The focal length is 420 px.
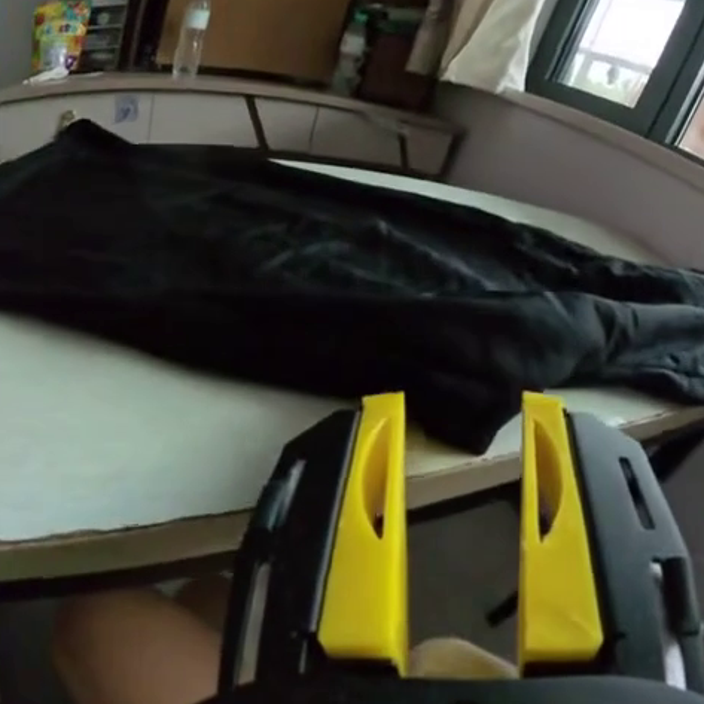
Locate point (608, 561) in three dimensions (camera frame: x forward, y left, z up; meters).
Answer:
(0.059, -0.045, -0.038)

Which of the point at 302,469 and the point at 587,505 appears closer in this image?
the point at 587,505

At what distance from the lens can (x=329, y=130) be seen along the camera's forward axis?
49.00 inches

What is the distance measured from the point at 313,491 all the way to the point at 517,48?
1.43 meters

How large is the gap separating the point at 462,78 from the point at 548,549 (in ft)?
4.40

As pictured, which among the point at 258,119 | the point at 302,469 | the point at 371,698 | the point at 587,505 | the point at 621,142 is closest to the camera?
the point at 371,698

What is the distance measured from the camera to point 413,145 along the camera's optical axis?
134.9 centimetres

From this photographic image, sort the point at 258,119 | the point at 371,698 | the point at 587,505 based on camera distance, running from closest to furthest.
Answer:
the point at 371,698 → the point at 587,505 → the point at 258,119

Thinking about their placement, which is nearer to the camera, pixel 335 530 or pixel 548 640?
pixel 548 640

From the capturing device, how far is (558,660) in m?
0.05

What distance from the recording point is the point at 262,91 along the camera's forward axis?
1108mm

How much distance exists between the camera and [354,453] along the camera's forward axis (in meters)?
0.10

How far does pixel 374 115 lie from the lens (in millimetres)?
1247

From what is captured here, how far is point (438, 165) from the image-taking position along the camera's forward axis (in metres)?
1.42

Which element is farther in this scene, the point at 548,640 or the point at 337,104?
the point at 337,104

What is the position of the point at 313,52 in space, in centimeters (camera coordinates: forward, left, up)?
(122.1, 19.2, 98.3)

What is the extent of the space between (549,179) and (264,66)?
981mm

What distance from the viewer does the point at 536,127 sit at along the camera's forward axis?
100.8cm

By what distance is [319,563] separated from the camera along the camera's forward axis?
0.241ft

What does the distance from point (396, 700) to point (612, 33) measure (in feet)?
5.97

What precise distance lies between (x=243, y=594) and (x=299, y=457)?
3.7 cm

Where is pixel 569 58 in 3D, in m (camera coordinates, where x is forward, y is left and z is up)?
(1.252, -0.741, 1.179)
